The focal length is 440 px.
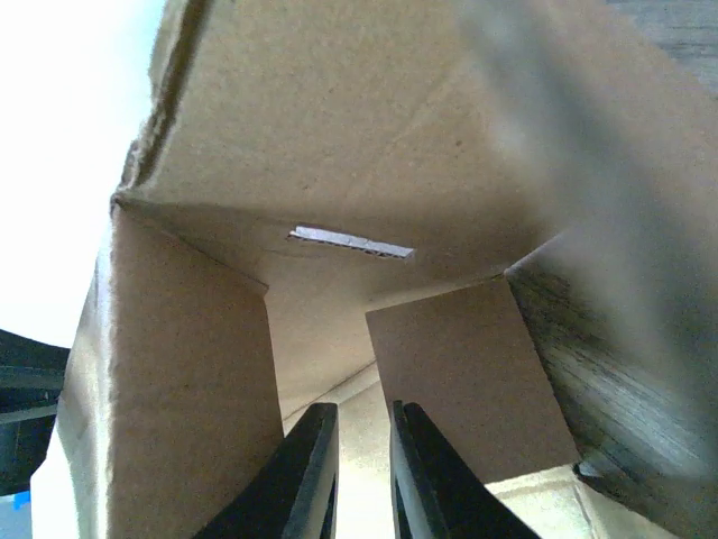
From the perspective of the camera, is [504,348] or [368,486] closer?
[504,348]

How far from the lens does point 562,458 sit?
0.314 ft

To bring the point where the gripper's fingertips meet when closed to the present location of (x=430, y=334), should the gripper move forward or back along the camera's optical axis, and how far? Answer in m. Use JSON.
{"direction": "forward", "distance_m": 0.019}

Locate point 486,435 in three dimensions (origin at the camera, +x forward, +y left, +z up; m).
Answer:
(0.101, -0.030, -0.038)

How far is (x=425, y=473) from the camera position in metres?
0.064

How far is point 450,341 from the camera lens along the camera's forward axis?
4.40 inches

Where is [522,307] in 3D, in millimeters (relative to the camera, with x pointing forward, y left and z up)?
(112, -42, -10)

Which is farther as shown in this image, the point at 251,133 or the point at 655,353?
the point at 655,353

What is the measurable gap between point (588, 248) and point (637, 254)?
0.011 meters

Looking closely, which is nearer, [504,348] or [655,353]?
[655,353]

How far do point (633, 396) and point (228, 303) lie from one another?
3.26 inches

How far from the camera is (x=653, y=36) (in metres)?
0.091

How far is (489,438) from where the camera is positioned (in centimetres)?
10.0

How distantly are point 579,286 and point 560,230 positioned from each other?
0.56 inches

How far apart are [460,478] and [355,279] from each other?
51mm

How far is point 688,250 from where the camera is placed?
82 mm

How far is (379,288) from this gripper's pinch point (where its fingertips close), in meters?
0.033

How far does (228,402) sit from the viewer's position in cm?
7.3

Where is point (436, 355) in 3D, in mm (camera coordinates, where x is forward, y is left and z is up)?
(111, -20, -22)

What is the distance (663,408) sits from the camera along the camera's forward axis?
0.273ft

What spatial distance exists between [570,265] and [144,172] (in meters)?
0.090

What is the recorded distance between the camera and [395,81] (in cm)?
5.8

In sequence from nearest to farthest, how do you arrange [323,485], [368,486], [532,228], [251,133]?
[251,133]
[323,485]
[532,228]
[368,486]

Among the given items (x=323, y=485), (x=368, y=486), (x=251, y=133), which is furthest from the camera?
(x=368, y=486)

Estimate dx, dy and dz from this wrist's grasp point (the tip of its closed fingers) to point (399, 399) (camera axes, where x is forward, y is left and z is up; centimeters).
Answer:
(1.2, -0.9, 0.3)

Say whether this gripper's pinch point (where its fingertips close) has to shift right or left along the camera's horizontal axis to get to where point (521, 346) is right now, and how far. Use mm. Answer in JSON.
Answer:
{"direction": "right", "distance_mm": 39}

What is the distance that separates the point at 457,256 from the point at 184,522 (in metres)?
0.076
